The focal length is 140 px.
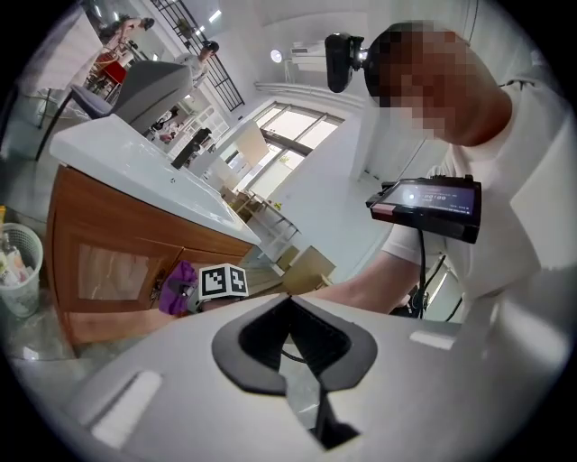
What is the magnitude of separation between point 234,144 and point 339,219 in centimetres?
283.0

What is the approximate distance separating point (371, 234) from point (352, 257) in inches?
24.33

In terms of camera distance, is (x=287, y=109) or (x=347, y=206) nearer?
(x=347, y=206)

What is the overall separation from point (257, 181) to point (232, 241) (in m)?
3.827

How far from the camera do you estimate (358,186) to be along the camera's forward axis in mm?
2777

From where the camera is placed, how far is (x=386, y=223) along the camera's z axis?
96.74 inches

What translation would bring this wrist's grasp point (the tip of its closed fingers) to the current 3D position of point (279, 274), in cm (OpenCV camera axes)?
(-16.9, 86.0, 249.8)

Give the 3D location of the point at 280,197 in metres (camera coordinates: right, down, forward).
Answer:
(-0.173, -0.750, 3.184)

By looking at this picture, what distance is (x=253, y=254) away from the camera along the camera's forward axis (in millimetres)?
2168

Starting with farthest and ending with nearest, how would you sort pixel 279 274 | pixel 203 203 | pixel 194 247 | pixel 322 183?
1. pixel 322 183
2. pixel 279 274
3. pixel 203 203
4. pixel 194 247

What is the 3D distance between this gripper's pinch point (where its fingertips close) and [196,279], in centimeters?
33.3

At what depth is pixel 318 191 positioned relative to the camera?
2978 mm

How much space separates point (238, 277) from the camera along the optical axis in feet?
0.859

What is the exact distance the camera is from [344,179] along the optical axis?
9.496ft

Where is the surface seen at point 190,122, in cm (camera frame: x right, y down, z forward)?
(-293.2, -320.8, 294.5)

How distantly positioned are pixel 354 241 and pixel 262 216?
6.655 feet

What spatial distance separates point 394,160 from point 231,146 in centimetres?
331.8

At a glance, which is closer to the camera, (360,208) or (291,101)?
(360,208)

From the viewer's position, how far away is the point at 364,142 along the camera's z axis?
5.920ft

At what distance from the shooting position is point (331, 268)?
8.196 ft

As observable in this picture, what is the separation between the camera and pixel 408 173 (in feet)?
6.044

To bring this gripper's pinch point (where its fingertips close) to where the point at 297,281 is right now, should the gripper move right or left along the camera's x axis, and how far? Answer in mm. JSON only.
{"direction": "right", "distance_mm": 167}

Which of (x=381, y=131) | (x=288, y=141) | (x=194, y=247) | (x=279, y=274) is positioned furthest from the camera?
(x=288, y=141)

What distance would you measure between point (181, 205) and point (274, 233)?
7.974ft

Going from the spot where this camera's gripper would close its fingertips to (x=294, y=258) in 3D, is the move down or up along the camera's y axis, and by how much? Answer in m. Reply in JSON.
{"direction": "down", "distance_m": 0.553}

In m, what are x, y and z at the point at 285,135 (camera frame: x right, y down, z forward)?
(-0.095, -3.215, 4.181)

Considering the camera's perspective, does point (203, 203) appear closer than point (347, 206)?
Yes
